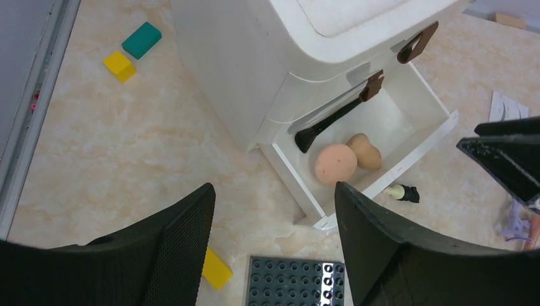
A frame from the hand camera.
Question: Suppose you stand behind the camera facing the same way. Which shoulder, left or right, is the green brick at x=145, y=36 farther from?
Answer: right

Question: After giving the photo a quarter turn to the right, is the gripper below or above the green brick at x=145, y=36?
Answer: below

